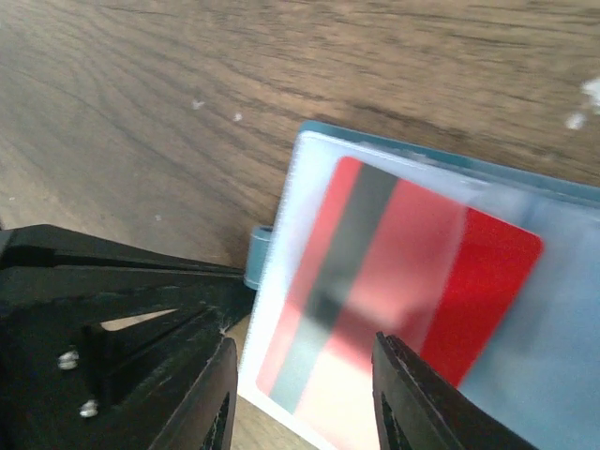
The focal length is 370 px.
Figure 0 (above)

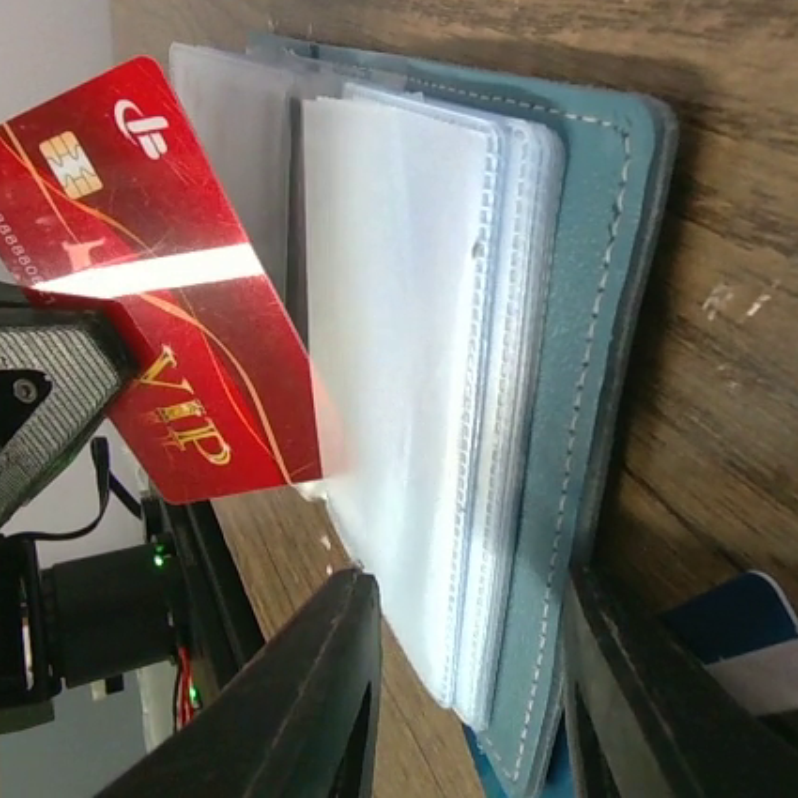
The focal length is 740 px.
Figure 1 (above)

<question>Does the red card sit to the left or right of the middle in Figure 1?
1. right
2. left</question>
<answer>2</answer>
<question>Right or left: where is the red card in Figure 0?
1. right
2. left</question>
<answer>1</answer>
